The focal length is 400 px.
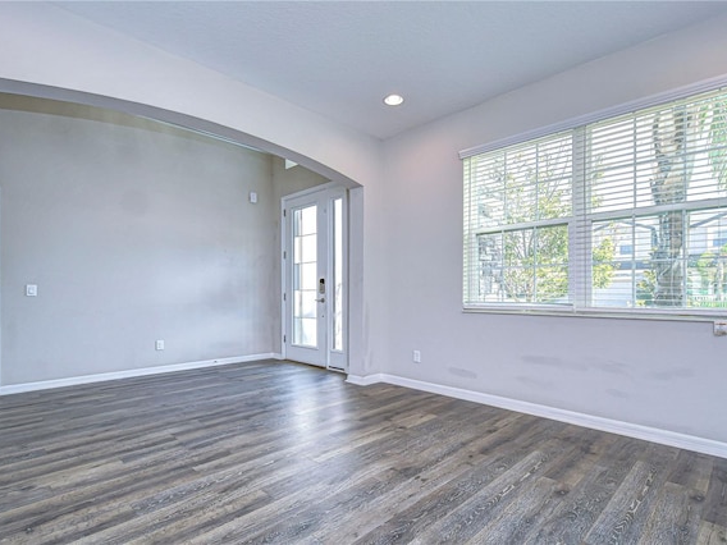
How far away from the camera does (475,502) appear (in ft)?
6.77

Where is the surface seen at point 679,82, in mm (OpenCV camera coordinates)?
(2174, -1310, 2801)

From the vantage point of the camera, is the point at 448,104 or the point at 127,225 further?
the point at 127,225

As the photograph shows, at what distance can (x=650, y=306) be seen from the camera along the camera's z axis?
2903 millimetres

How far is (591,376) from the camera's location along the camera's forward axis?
3.15m

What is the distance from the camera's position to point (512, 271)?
3689 millimetres

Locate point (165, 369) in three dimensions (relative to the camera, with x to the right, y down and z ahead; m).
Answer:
(-2.57, 1.26, 5.21)

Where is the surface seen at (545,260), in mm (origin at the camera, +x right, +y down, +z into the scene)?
(1559, -104, 3465)

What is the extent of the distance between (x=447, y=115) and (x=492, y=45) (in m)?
1.21

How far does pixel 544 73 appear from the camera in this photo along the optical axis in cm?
335

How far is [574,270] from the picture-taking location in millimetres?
3275

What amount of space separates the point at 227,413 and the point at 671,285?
11.8 feet

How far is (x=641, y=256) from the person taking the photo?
296 cm

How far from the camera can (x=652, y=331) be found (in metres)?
2.88

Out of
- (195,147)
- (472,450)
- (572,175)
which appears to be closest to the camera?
(472,450)

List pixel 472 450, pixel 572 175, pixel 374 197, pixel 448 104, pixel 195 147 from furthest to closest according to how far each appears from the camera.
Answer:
pixel 195 147 → pixel 374 197 → pixel 448 104 → pixel 572 175 → pixel 472 450

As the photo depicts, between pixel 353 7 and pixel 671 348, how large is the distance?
3.11m

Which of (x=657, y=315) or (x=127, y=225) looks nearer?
(x=657, y=315)

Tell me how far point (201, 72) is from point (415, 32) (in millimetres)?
1709

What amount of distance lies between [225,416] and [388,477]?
1741mm

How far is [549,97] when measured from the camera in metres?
3.43

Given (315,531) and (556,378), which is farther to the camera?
(556,378)

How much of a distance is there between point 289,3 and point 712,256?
125 inches
